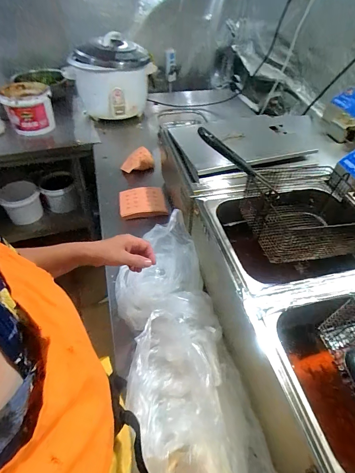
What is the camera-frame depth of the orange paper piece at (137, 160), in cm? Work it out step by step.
Edges: (120, 167), (154, 167)
Real size across the line of sight ≈ 12.5 cm
Size in the image = 154 - 120 = 34 px
Focal length ≈ 290 px
Distance from the camera = focal length * real size / size in the image = 290 * 12.5 / 34 = 106.6 cm
